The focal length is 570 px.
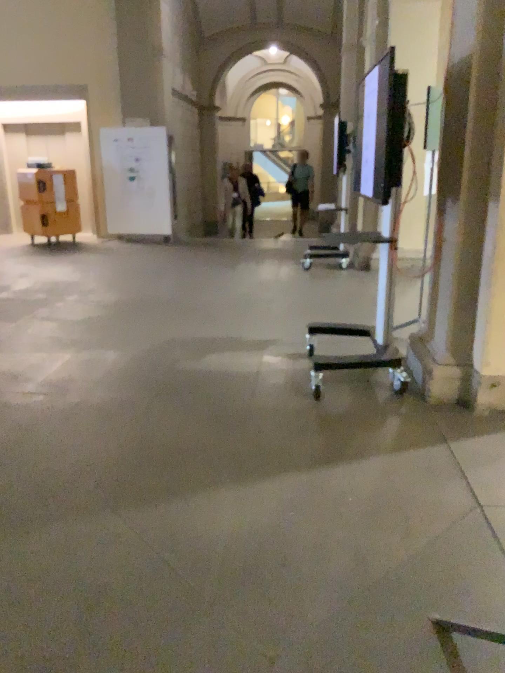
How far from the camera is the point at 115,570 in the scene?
1.93 metres

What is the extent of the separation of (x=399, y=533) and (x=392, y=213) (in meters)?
1.91

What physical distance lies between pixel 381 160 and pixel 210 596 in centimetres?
214

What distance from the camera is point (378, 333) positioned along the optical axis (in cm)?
358

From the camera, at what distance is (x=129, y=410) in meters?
3.21

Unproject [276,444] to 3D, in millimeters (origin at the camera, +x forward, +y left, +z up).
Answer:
(2814, -123, -573)

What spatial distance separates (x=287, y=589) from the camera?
6.05 ft

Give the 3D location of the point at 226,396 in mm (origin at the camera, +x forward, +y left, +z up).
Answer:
(3387, 151, -407)

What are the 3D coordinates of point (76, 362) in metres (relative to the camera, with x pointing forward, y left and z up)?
(3.97, 1.23, -0.24)

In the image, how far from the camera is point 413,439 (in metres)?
2.85

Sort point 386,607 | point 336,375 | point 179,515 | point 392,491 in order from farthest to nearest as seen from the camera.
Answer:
point 336,375
point 392,491
point 179,515
point 386,607

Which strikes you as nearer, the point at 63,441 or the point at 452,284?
the point at 63,441

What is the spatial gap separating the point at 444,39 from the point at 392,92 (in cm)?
82

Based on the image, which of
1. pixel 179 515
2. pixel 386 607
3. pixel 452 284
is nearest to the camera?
pixel 386 607

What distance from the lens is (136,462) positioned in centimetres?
264

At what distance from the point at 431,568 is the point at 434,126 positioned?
101 inches

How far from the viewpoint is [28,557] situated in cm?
200

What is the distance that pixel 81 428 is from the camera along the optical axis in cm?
299

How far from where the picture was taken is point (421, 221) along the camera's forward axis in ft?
13.4

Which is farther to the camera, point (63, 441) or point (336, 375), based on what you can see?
point (336, 375)

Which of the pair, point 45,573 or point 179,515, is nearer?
point 45,573

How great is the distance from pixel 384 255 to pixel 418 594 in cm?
215

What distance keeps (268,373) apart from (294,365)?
235mm
